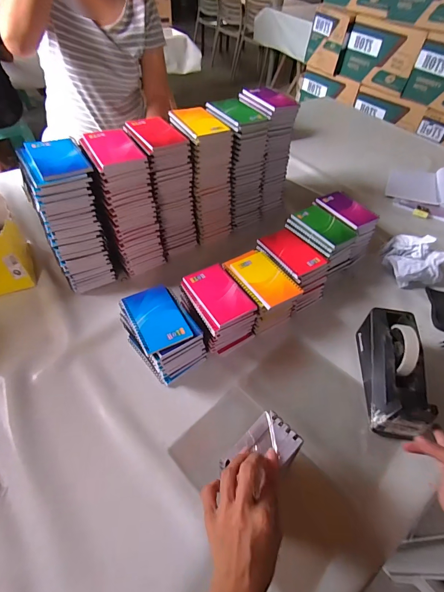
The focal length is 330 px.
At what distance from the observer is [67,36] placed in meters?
0.828

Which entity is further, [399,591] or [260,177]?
[399,591]

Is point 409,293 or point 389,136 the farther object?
point 389,136

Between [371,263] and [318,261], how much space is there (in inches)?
8.56

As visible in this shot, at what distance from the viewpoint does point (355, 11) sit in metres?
1.681

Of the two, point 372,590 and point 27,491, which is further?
point 372,590

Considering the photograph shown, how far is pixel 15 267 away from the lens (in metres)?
0.642

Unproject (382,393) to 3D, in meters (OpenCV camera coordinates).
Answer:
(0.258, 0.157, 0.528)

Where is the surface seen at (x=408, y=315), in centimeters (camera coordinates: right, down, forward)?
(33.5, 3.6, 59.1)

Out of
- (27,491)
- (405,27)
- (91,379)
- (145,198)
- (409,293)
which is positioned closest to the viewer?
(27,491)

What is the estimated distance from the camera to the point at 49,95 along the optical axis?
996 millimetres

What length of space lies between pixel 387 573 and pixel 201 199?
1264 mm

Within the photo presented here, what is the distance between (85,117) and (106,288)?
594 mm

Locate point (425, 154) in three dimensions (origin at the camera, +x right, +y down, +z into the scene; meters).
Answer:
(0.731, -0.509, 1.183)

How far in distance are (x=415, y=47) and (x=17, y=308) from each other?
2011mm

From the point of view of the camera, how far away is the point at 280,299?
595 mm

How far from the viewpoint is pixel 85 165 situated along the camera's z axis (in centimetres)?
55.6

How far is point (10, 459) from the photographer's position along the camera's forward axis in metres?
0.483

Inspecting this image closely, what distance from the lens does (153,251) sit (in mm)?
726

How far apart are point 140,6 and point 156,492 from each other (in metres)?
1.137

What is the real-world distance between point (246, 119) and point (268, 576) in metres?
0.762

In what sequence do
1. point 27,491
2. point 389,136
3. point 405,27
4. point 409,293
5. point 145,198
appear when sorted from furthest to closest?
point 405,27 > point 389,136 > point 409,293 > point 145,198 > point 27,491

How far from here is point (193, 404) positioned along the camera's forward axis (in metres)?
0.561
